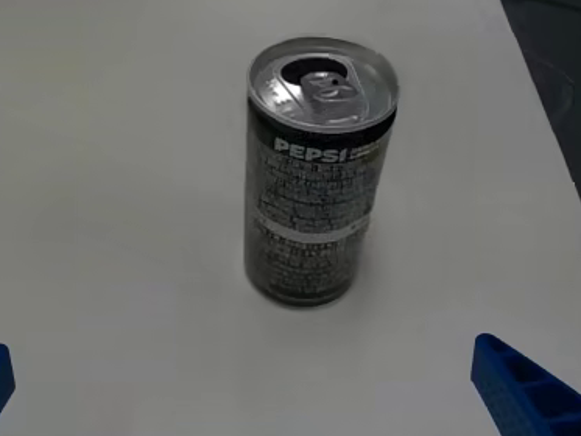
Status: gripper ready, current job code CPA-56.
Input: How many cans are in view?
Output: There is one can.
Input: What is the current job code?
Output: CPA-56
Input: Depth estimate for the can @ (318, 175), please. Use mm. Number only.
Output: 207
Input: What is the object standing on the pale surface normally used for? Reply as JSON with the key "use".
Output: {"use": "holding a drink"}
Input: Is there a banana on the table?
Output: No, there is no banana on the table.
Input: Width across the can @ (318, 175), please. Use mm. Number only.
Output: 50
